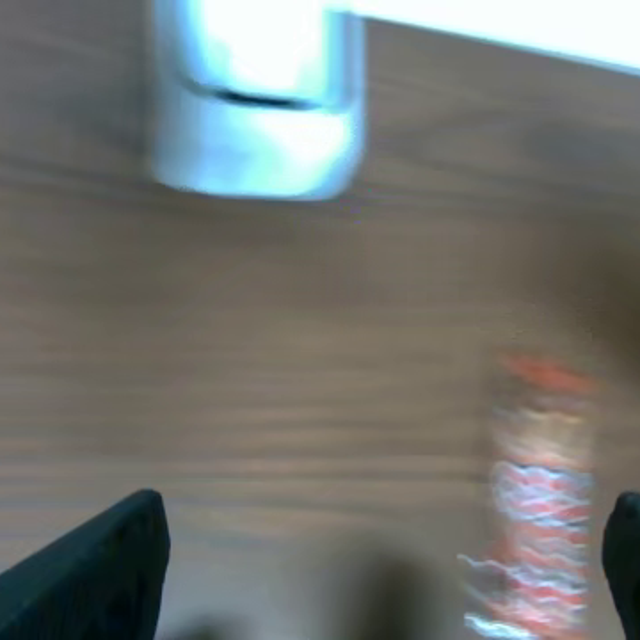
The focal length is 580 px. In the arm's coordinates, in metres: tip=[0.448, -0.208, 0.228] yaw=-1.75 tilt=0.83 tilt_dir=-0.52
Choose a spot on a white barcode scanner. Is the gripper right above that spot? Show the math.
White barcode scanner: pixel (258, 59)
Where the gripper would land: (226, 509)
Offset right in the image ~ -0.012 m (measured in the arm's xy plane; from this camera angle, the point appears right of the landing spot)
Offset up in the image ~ 0.220 m
Image right, in the arm's axes = (cos(yaw), sin(yaw)) = (cos(-1.75), sin(-1.75)) = (-0.178, -0.984)
Image up, in the arm's axes = (-sin(yaw), cos(yaw)) = (0.984, -0.178)
Move = offset right * image right + offset up * image up = -0.012 * (-0.178, -0.984) + 0.220 * (0.984, -0.178) = (0.219, -0.027) m
Target = tip + move = (0.448, -0.208) + (0.219, -0.027) = (0.667, -0.235) m
Length of the move = sqrt(0.219**2 + (-0.027)**2) = 0.221 m
Lined up (within 0.02 m)? 0.221 >= 0.02, so no
